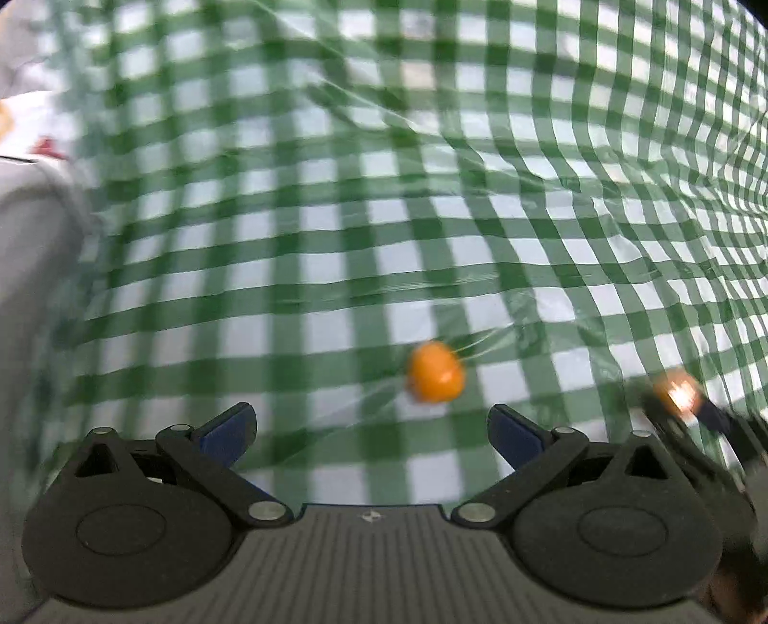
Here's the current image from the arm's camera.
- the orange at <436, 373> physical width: 0.04 m.
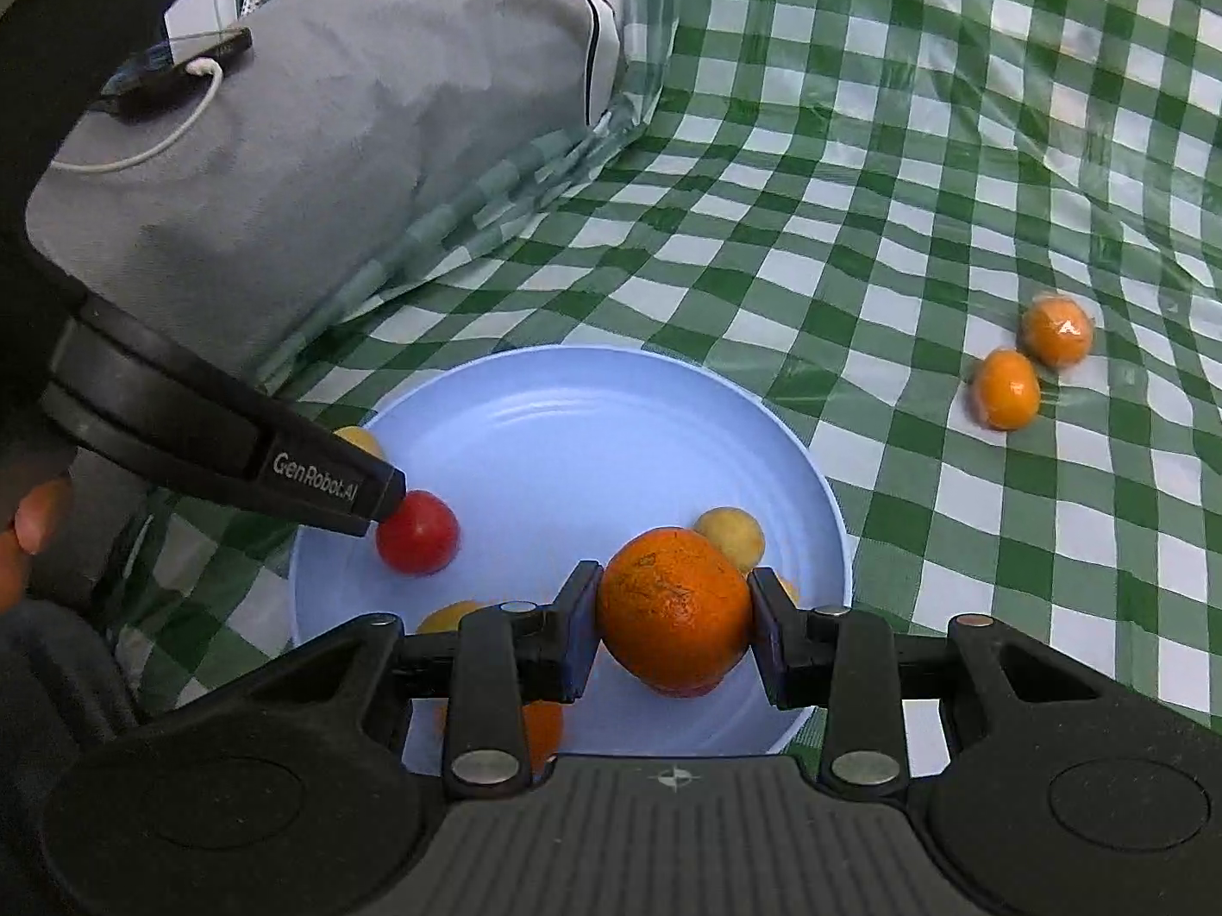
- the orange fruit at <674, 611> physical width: 0.03 m.
